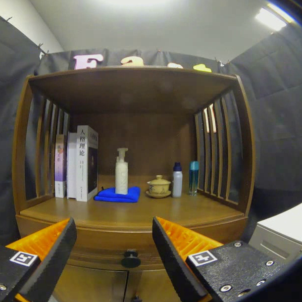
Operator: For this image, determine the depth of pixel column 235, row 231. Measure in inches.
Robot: 11.8 inches.
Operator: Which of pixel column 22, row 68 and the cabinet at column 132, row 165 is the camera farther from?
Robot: Pixel column 22, row 68.
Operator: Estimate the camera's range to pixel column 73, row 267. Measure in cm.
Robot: 22.5 centimeters.
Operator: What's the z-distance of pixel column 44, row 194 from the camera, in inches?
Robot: 15.4 inches.
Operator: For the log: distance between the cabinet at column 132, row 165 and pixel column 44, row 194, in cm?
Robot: 35.3 centimeters.
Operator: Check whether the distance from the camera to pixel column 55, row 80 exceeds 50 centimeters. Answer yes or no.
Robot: No.
